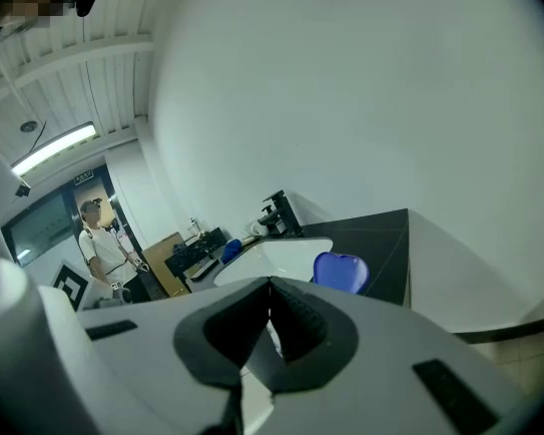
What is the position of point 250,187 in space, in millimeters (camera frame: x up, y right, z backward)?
(148, -106, -741)

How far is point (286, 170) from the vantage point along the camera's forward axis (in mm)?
559

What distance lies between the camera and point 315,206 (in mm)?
554

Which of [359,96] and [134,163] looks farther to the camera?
[134,163]

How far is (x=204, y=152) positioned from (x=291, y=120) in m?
0.688

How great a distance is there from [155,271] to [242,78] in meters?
2.466

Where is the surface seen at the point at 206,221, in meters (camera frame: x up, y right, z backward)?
(-0.039, -0.626, -1.388)

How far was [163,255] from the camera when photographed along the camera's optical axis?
1917 mm

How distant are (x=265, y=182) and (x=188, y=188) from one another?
111.5 centimetres

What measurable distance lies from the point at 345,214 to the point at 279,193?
256mm

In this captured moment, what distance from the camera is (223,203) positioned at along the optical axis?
1.004m

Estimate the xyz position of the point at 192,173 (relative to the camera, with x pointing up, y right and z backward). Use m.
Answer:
(0.368, -0.682, -1.175)

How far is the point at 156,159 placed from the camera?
1.862 m

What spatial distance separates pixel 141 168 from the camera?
73.72 inches

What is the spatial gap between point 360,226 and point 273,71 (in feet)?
1.876

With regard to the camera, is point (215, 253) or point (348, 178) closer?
point (348, 178)

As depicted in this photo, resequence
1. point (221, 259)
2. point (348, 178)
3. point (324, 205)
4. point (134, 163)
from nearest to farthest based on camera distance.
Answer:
point (348, 178)
point (324, 205)
point (221, 259)
point (134, 163)

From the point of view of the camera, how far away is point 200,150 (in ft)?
3.020

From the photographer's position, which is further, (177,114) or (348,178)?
(177,114)

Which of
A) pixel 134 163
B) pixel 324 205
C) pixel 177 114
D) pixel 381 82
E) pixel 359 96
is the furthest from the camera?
pixel 134 163

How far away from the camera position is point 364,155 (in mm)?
354

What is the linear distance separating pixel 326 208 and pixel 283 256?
0.262 meters

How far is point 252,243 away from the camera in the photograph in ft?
2.538
